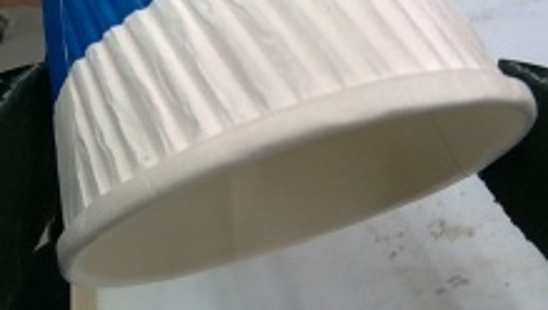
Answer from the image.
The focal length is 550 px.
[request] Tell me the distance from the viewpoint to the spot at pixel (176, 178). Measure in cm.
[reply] 6.4cm
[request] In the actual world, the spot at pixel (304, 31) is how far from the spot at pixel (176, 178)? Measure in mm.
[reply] 24mm
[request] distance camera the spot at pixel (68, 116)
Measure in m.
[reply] 0.077m
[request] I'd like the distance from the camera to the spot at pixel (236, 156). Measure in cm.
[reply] 6.2cm
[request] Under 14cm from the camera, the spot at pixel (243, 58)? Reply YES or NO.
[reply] YES
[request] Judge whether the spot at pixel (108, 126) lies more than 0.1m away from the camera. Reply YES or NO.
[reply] NO
